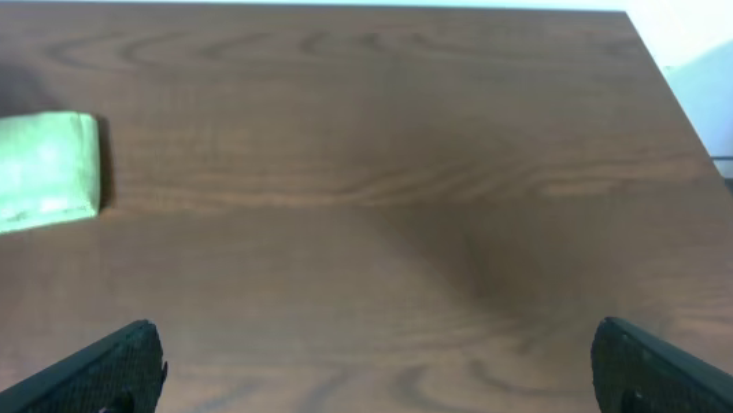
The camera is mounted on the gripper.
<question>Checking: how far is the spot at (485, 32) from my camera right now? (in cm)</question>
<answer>Roughly 68cm.</answer>
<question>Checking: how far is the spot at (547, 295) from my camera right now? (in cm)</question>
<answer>Roughly 49cm.</answer>
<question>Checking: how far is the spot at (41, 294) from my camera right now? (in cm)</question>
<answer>Roughly 43cm.</answer>
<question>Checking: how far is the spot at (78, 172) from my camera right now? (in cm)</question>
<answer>Roughly 46cm.</answer>
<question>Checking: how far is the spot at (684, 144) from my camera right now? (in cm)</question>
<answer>Roughly 61cm.</answer>
